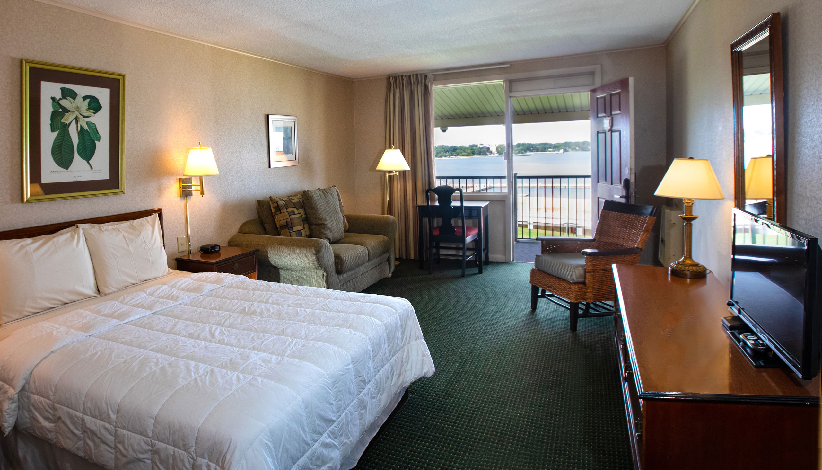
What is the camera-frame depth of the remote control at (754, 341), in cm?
159.0
